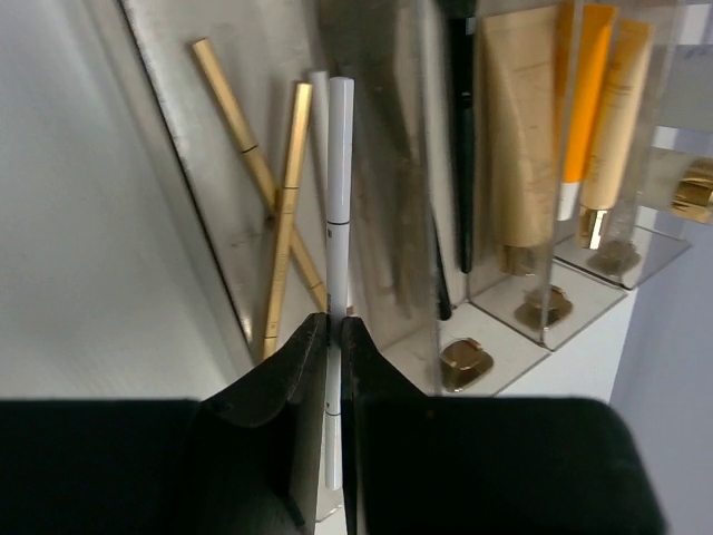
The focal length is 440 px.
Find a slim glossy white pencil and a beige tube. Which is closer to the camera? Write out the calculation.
Slim glossy white pencil: at (340, 86), depth ≈ 11.3 cm
Beige tube: at (625, 78), depth ≈ 21.2 cm
Depths: 11.3 < 21.2
Answer: slim glossy white pencil
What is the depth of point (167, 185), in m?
0.162
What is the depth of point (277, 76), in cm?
16.7
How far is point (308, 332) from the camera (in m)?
0.124
